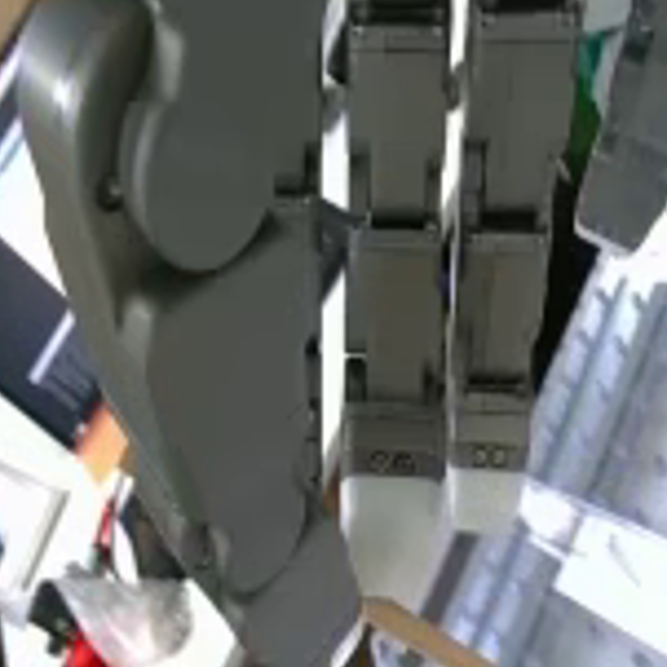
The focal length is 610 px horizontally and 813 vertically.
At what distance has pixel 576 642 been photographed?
0.291 m

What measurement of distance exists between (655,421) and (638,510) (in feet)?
0.132

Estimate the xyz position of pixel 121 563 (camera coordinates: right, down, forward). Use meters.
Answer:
(-0.287, 0.236, 0.822)

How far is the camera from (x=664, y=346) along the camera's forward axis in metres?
0.335

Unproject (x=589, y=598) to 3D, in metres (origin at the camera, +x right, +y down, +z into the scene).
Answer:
(0.130, 0.101, 0.294)

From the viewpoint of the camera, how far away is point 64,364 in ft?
2.850

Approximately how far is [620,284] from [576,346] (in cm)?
4.1

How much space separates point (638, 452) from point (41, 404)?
2.603 ft

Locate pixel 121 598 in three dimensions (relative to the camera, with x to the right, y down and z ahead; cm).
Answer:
(-21.4, 20.3, 61.0)

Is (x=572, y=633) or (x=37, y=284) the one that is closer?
(x=572, y=633)

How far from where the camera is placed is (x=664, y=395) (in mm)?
321

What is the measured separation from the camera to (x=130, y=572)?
0.792 m

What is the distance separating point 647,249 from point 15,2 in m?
2.475

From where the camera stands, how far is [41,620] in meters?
0.841

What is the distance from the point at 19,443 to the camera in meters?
1.310

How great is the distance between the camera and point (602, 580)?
0.293m

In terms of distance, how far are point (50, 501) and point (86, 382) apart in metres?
0.347

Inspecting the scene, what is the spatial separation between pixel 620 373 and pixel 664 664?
0.133m

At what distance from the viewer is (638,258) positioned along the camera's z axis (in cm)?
37.8
